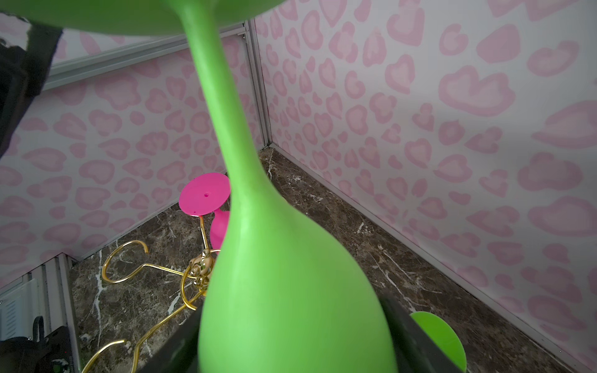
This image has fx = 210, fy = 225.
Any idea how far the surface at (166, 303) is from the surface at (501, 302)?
77.9 cm

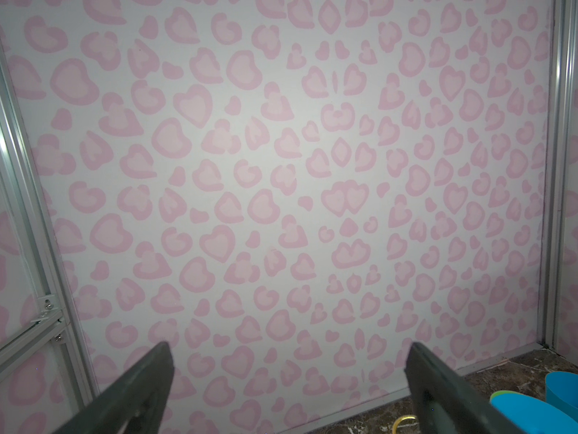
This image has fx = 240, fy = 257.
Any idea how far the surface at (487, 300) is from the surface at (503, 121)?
45.9 cm

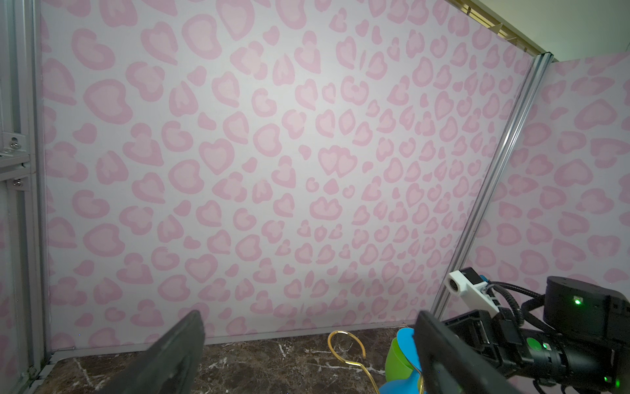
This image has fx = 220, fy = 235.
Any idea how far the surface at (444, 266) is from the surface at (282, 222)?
69.8 cm

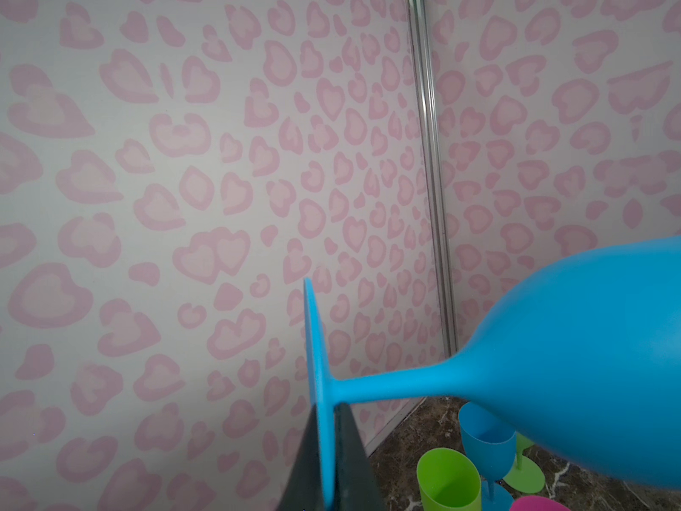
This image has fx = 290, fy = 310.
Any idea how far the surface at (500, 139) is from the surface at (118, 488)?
91.6 cm

